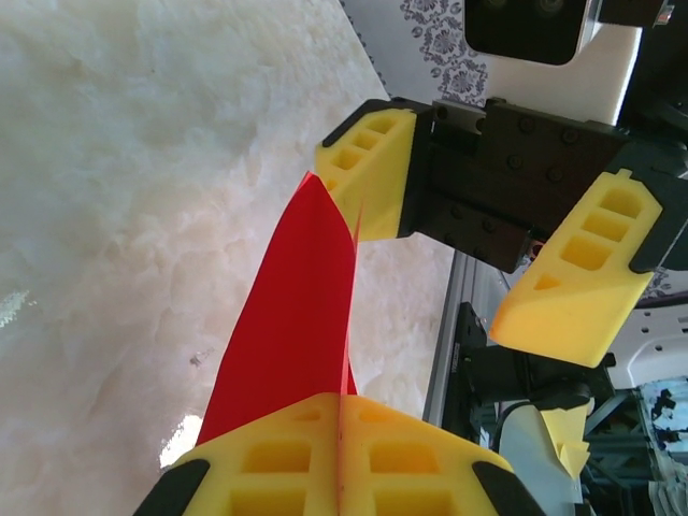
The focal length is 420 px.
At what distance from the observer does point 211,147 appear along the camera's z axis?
0.862 feet

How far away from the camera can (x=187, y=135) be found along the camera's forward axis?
0.817 ft

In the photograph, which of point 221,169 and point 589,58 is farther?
point 221,169

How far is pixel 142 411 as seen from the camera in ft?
0.609

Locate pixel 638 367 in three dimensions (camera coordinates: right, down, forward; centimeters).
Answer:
(27.3, 9.6, 38.0)

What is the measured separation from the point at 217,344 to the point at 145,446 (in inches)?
2.39

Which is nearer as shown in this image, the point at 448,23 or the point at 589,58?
the point at 589,58

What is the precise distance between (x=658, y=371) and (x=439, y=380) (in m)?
0.196

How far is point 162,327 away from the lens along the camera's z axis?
20.5 centimetres

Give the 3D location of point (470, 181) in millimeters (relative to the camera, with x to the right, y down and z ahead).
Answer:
(53, -32, 168)

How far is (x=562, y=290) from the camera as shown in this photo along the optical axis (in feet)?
0.319

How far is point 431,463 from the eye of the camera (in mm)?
67

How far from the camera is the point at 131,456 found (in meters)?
0.177

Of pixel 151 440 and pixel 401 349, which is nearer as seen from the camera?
pixel 151 440

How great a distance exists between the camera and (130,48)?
0.761ft

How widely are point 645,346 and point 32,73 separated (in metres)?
0.470

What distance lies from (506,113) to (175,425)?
7.59 inches
